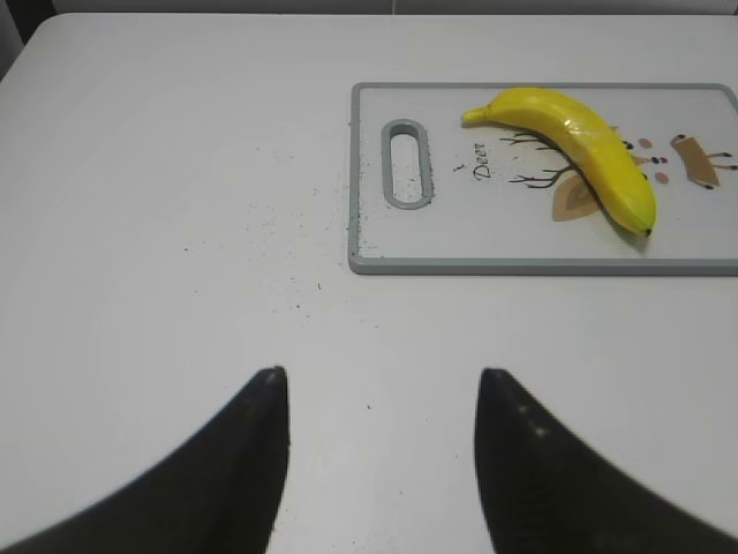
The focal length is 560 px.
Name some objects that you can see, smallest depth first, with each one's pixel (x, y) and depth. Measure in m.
yellow banana: [588, 141]; 0.448 m
gray cutting board: [502, 201]; 0.450 m

